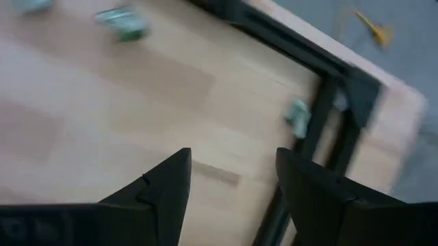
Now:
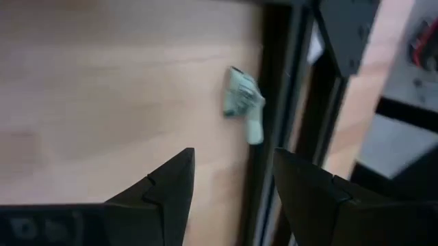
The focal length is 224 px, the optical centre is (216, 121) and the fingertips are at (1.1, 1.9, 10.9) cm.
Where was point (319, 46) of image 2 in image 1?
[345, 103]
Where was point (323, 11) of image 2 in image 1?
[348, 84]
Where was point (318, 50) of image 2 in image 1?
[345, 106]
